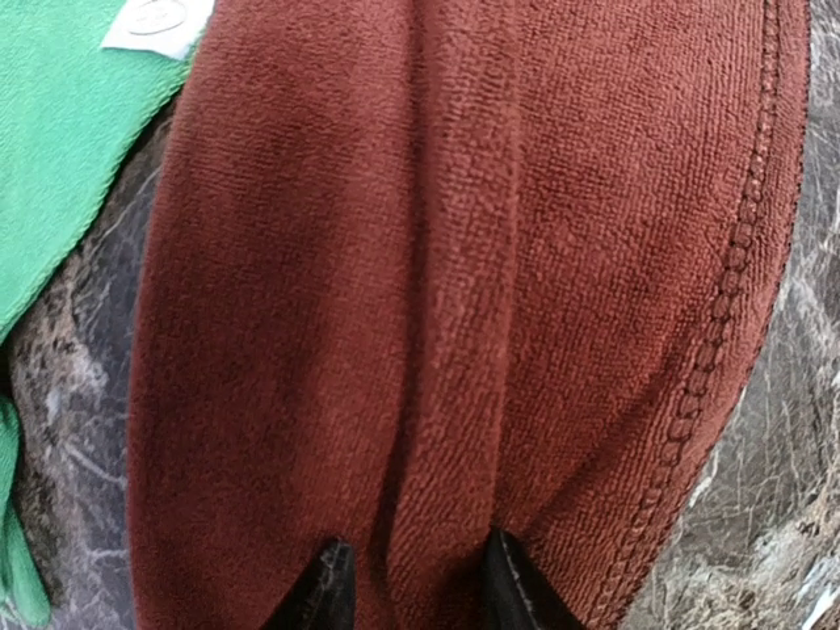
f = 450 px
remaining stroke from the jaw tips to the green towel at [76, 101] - 4.5 cm
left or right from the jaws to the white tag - left
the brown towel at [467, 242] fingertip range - 6.9 cm
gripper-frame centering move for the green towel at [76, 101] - 9.5 cm left, 10.4 cm up
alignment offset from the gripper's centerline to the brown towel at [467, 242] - 0.8 cm right, 6.7 cm up
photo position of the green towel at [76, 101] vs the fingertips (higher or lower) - higher
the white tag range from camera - 8.4 cm
